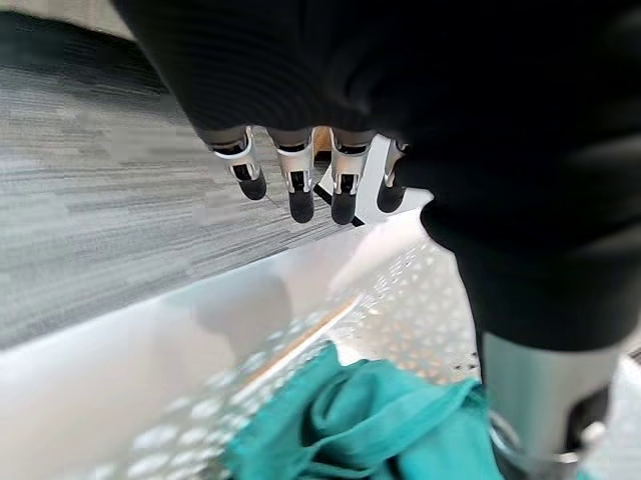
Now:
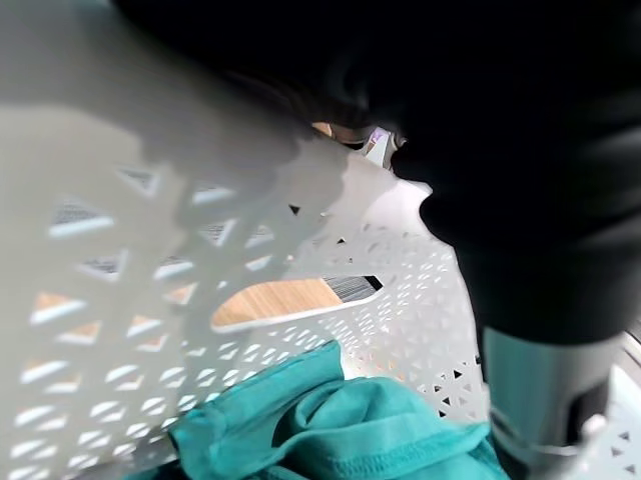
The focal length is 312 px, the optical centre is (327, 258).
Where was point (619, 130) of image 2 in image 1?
on the gripper
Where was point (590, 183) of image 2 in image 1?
on the gripper
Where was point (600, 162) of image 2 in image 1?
on the gripper
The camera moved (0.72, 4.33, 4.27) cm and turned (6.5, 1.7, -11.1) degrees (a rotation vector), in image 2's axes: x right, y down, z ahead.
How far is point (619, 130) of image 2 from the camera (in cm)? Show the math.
In image 1: it moves with the camera, so can't triangulate
Depth by eye ~ 4.4 cm
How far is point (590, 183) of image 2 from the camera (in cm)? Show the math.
In image 1: it moves with the camera, so can't triangulate
Depth by eye ~ 4.8 cm
